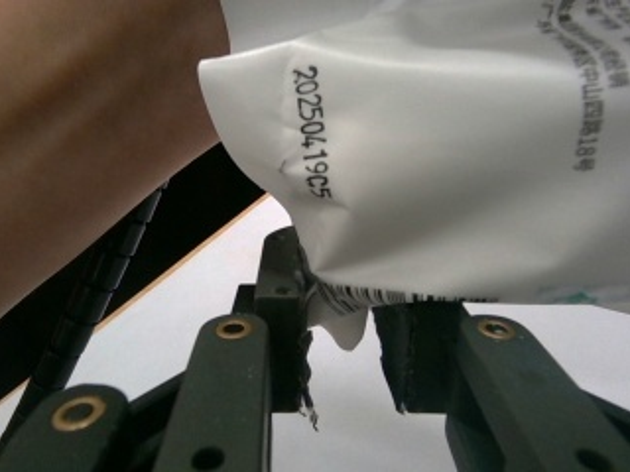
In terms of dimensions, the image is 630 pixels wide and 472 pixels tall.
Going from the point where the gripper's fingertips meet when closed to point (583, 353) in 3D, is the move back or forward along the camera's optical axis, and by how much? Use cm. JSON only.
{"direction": "forward", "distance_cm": 9.5}

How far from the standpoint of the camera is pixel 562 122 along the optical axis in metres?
0.061

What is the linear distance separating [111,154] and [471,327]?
0.103 m

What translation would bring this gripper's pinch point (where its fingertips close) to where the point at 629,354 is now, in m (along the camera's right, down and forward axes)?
(0.139, 0.048, 0.087)

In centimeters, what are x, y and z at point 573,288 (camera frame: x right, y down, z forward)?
(4.2, 0.9, 7.1)

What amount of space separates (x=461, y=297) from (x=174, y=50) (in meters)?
0.095

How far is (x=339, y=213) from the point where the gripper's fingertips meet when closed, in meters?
0.042

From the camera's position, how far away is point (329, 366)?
25.3cm

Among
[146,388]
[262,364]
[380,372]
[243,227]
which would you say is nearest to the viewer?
[262,364]

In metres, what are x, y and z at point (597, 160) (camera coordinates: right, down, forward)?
(0.041, -0.011, 0.063)

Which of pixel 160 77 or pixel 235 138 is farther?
pixel 160 77

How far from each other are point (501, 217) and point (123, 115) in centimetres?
9.8

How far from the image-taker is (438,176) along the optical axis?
6.6cm

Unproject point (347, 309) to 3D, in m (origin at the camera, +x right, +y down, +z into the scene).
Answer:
(0.006, 0.015, 0.087)

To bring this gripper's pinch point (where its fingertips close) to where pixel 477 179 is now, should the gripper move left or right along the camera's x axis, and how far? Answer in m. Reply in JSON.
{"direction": "right", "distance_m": 0.019}

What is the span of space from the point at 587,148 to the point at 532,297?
1.00 inches

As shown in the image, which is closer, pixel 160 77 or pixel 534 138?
pixel 534 138

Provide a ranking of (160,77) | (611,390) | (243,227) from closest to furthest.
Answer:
(160,77)
(611,390)
(243,227)

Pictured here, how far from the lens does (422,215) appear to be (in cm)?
7.0

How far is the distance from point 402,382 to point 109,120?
0.099 meters

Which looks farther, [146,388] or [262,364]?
[146,388]

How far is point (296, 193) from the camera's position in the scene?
0.249ft

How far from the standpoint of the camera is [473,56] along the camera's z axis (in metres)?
0.063

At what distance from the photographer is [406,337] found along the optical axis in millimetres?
81

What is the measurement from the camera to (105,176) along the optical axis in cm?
12.1

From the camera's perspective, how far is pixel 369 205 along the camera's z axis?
0.229 feet
